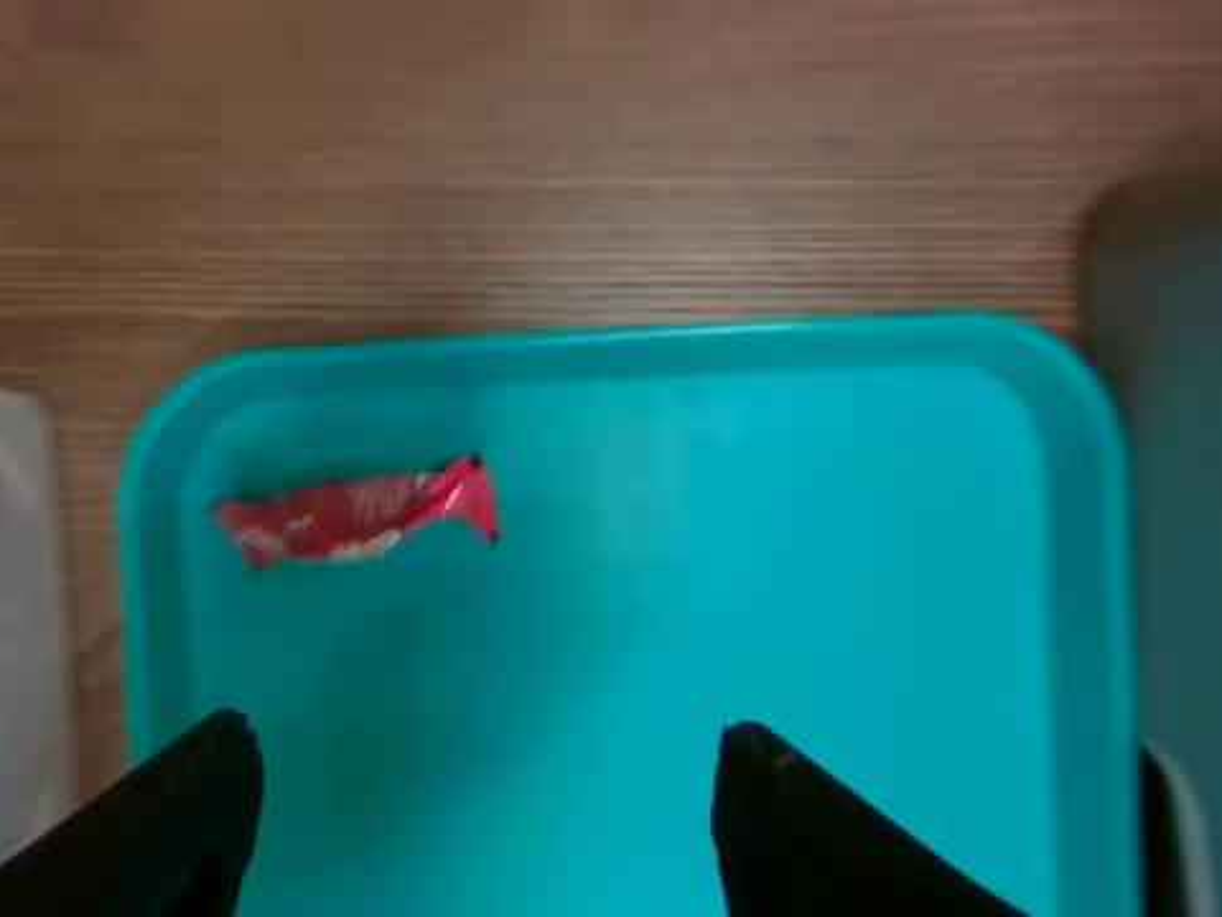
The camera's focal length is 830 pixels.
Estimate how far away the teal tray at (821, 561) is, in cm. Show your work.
Real size: about 30.3 cm
Edge pixels: (126, 638), (1134, 612)
Size in the image = sqrt((1134 - 126)^2 + (638 - 612)^2) = 1008 px
Depth = focal length * real size / size in the image = 830 * 30.3 / 1008 = 24.9 cm
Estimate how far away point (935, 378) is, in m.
0.255
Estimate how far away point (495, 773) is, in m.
0.260
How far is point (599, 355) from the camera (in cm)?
24.8
